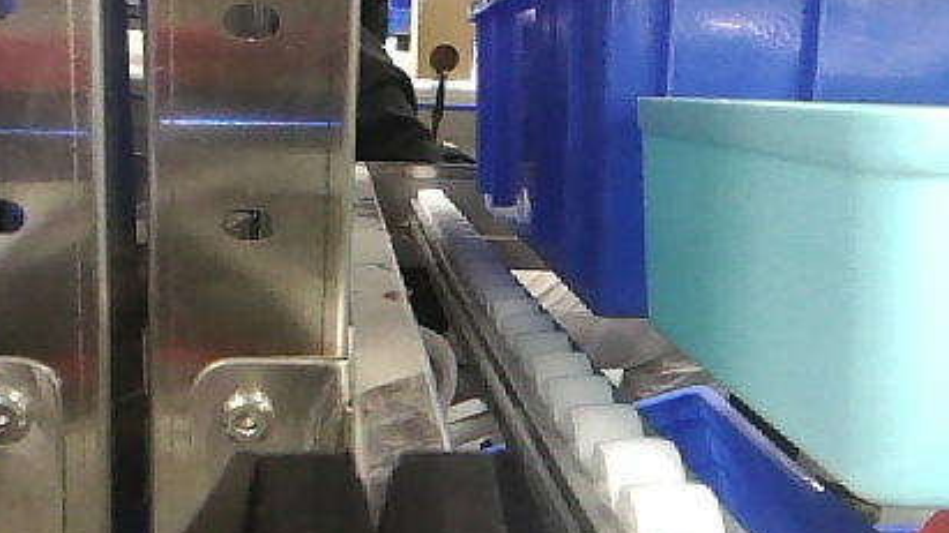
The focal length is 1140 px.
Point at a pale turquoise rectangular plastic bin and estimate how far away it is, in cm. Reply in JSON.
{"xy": [892, 275], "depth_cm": 30.0}
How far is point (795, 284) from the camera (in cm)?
34.5
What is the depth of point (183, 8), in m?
0.253
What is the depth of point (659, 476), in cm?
34.6
